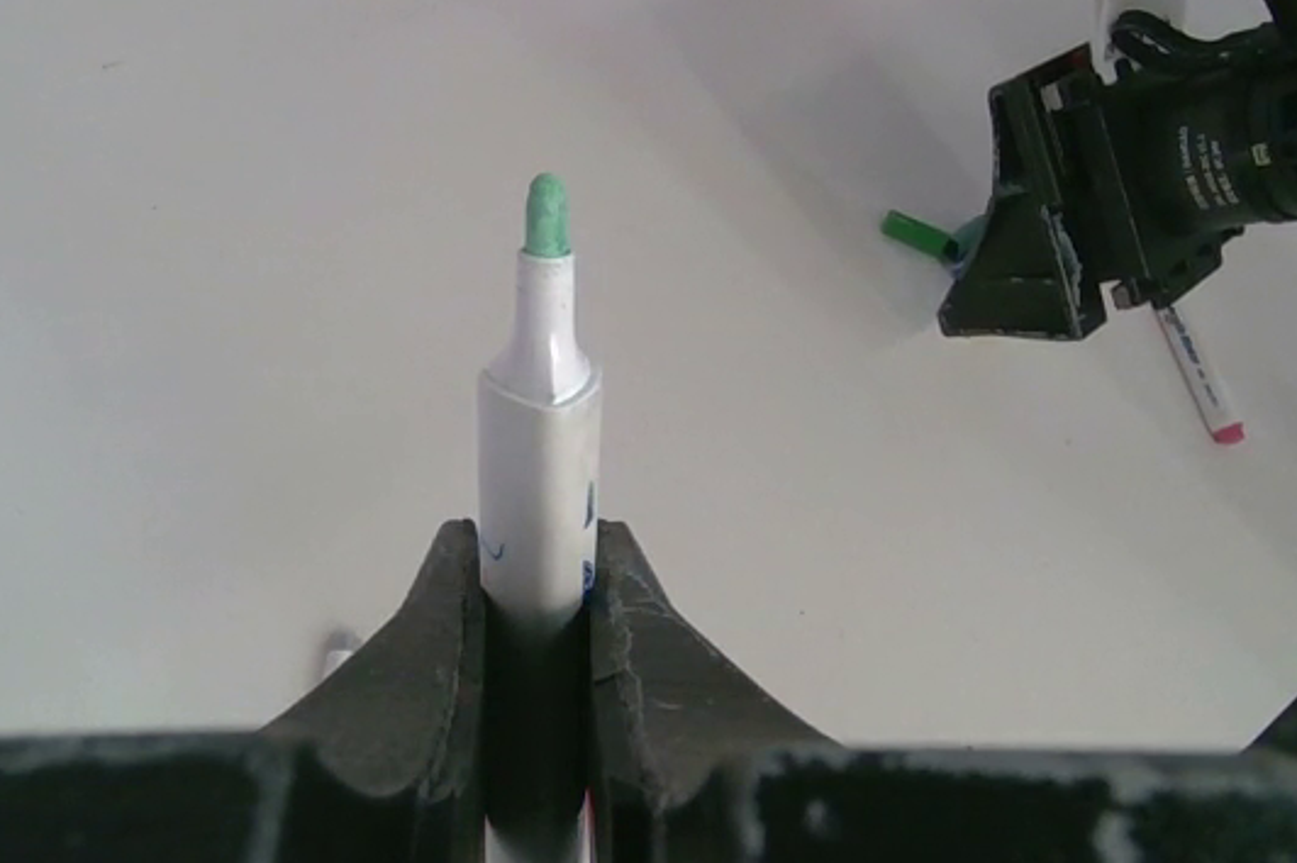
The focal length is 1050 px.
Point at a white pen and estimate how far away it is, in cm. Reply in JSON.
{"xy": [540, 383], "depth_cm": 10.0}
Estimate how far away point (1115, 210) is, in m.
0.367
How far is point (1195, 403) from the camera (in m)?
0.499
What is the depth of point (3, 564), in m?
0.375
